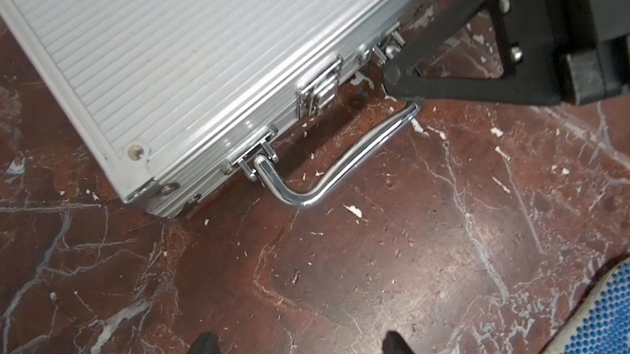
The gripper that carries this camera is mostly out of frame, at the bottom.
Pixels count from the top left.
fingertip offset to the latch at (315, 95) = Right: 1.0 centimetres, up: 3.3 centimetres, forward: 12.4 centimetres
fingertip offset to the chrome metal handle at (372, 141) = Right: 4.6 centimetres, up: 0.4 centimetres, forward: 12.9 centimetres
